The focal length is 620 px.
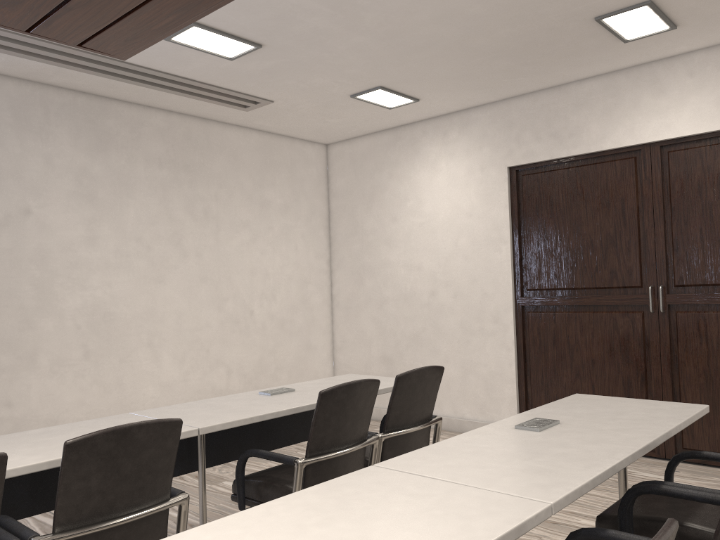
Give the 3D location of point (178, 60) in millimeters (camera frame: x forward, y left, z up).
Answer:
(4260, 1242, 1436)

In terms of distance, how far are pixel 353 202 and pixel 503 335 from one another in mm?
2180

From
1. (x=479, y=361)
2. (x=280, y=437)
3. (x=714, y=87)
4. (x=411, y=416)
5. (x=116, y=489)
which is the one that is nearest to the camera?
(x=116, y=489)

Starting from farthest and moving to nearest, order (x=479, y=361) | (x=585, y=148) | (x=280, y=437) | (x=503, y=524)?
(x=479, y=361) → (x=585, y=148) → (x=280, y=437) → (x=503, y=524)

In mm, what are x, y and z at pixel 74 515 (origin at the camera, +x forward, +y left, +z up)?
(1820, 834, -717)

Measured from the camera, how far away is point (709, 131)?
4.34 meters

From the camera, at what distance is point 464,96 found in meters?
5.28

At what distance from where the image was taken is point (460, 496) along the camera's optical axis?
5.18ft

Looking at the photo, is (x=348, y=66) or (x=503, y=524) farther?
(x=348, y=66)

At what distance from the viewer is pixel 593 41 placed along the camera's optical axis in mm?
4162

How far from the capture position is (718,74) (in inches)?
169

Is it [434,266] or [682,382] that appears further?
[434,266]

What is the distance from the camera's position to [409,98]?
5.24 meters

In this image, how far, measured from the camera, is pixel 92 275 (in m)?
4.84

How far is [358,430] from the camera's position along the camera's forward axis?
2.72 m

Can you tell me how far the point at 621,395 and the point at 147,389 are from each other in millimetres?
3772

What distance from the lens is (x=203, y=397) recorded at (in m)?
5.53

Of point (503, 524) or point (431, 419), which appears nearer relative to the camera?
point (503, 524)

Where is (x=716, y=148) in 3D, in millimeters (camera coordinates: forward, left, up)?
(4354, -2487, 849)

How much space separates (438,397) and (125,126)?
3.64 meters

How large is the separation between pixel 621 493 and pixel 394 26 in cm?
286

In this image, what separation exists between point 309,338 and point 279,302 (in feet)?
1.83

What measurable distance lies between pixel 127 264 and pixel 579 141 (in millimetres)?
3755
